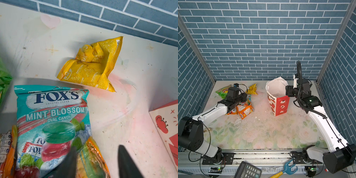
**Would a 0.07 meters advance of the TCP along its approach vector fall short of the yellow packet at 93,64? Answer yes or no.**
yes

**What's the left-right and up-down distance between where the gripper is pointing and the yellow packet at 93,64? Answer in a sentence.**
Lining the jaws up with the yellow packet at 93,64 requires a translation of 0.005 meters left and 0.009 meters up.

